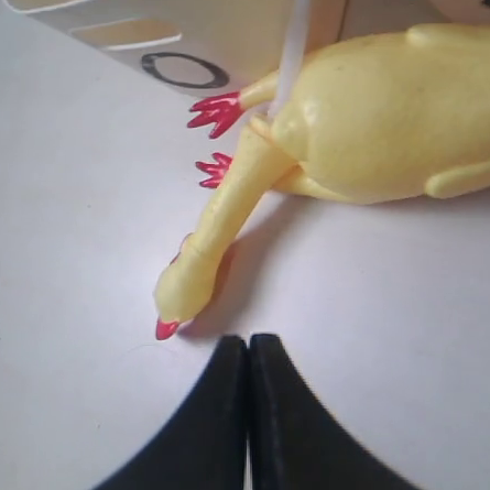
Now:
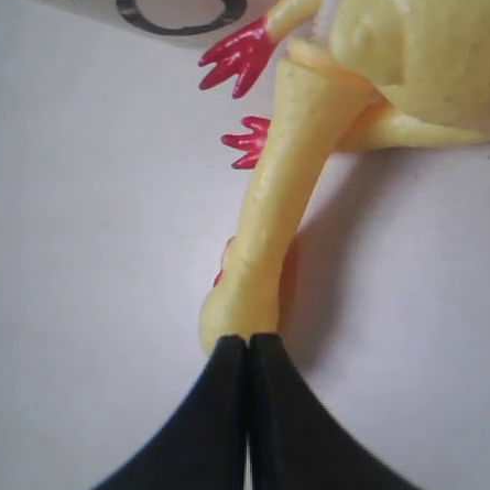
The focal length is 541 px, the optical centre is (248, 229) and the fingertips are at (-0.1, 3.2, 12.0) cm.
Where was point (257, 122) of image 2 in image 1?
[222, 158]
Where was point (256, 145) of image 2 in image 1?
[219, 173]
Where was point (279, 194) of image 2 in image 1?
[229, 209]
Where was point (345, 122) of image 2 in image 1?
[277, 173]
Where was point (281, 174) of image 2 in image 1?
[232, 197]
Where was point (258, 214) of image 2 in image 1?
[212, 220]
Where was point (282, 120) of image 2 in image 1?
[239, 163]
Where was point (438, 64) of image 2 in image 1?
[325, 157]
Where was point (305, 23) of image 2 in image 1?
[265, 103]
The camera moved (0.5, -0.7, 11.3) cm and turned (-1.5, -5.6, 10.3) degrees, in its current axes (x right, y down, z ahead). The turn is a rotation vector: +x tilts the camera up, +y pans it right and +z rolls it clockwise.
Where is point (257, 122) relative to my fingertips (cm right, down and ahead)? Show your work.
In image 1: (222, 158)
Lens distortion: small
With the camera's turn undone = (222, 158) rotated by (1.5, 5.6, -10.3) degrees = (261, 145)
Shift in y = 145 - 122 = 23 px
Pixels from centre = 145 - 229 = -84 px
Depth = (focal length × move down - pixels from centre × move ahead) / shift = (541 × (-0.7) - (-84) × 11.3) / 23 = (-378.7 - (-949.2)) / 23 = 570.5 / 23 = 24.8 cm
Right of the camera = (x - centre x) × depth / focal length = (257 - 248) × 24.8 / 541 = 0.4 cm
Down from the camera = (y - centre y) × depth / focal length = (122 - 229) × 24.8 / 541 = -4.9 cm
Offset = (right, down, depth) - fingertips = (0.4, -4.9, 24.8) - (-0.1, 3.2, 12.0) = (0.5, -8.1, 12.8) cm
If I closed now, would that point be between the fingertips? no
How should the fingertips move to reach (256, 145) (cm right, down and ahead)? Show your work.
In image 1: (219, 173)
Lens distortion: small
With the camera's turn undone = (219, 173) rotated by (1.5, 5.6, -10.3) degrees = (261, 160)
Shift in y = 160 - 145 = 15 px
Pixels from centre = 160 - 229 = -69 px
Depth = (focal length × move down - pixels from centre × move ahead) / shift = (541 × (-0.7) - (-69) × 11.3) / 15 = (-378.7 - (-779.7)) / 15 = 401 / 15 = 26.7 cm
Right of the camera = (x - centre x) × depth / focal length = (256 - 248) × 26.7 / 541 = 0.4 cm
Down from the camera = (y - centre y) × depth / focal length = (145 - 229) × 26.7 / 541 = -4.1 cm
Offset = (right, down, depth) - fingertips = (0.4, -4.1, 26.7) - (-0.1, 3.2, 12.0) = (0.5, -7.3, 14.7) cm
If I closed now, would that point be between the fingertips? no
